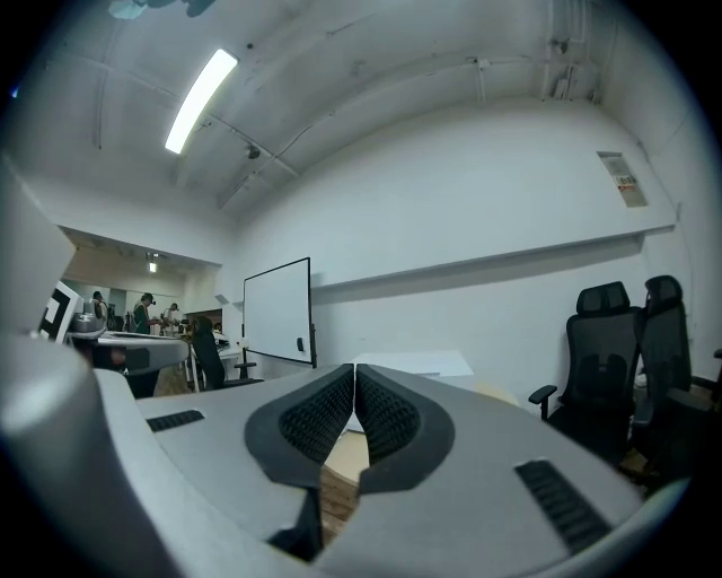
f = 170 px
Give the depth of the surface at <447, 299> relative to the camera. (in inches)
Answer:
43.0 in
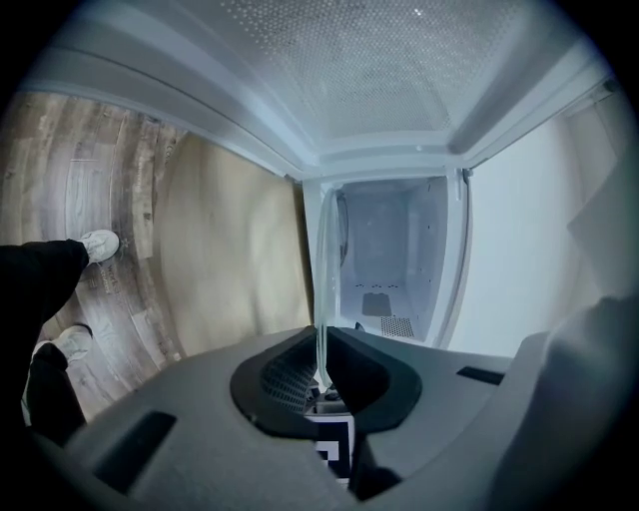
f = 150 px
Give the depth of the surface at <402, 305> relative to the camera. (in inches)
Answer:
13.4 in
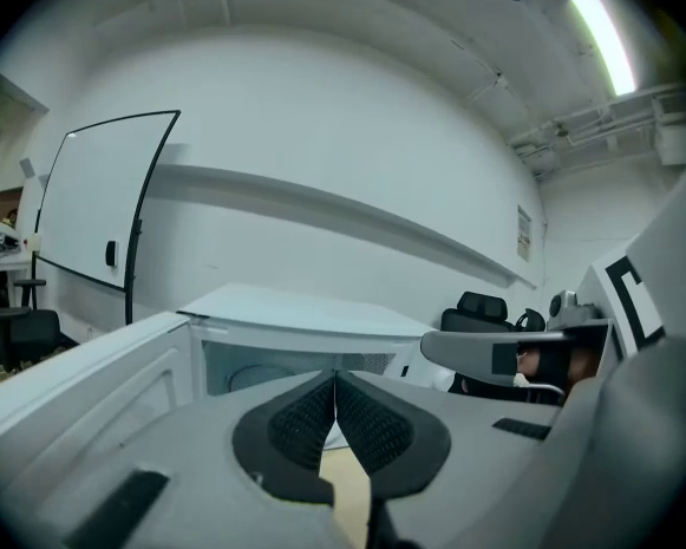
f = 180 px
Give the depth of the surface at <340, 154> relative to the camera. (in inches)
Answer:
32.5 in
